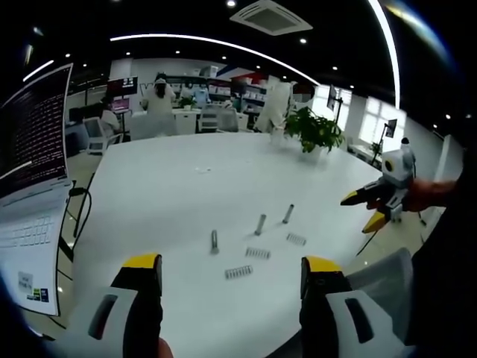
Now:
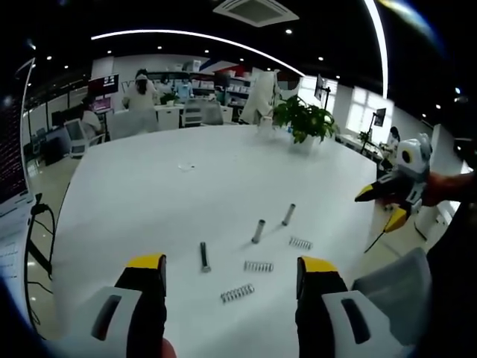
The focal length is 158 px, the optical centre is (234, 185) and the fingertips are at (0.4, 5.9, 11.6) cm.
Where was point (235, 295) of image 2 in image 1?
[237, 273]
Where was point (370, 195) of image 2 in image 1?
[355, 200]
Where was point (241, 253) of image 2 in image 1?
[244, 241]
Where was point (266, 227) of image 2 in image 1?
[267, 221]
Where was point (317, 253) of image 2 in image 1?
[310, 249]
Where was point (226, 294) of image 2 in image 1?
[229, 270]
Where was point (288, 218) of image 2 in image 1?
[288, 217]
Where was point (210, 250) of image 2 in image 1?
[220, 237]
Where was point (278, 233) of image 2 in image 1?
[278, 229]
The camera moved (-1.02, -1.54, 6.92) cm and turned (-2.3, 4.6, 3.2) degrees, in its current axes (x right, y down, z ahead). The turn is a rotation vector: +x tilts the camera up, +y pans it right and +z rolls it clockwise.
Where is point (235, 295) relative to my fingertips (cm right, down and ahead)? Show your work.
Match in image 1: (237, 273)
Lens distortion: too large to triangulate
Depth by eye ≈ 20.7 cm
Right of the camera ≈ 0.2 cm
Down from the camera ≈ 17.4 cm
Offset = (right, down, depth) - fingertips = (0.2, 17.4, 20.7) - (0.4, 5.9, 11.6) = (-0.2, 11.5, 9.1) cm
Would closing now pinch that exact spot? no
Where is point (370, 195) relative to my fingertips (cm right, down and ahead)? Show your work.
Match in image 1: (355, 200)
Lens distortion: too large to triangulate
Depth by eye ≈ 20.6 cm
Right of the camera ≈ 24.3 cm
Down from the camera ≈ 1.8 cm
Offset = (right, down, depth) - fingertips = (24.3, 1.8, 20.6) - (0.4, 5.9, 11.6) = (23.9, -4.1, 9.0) cm
Would closing now pinch that exact spot? no
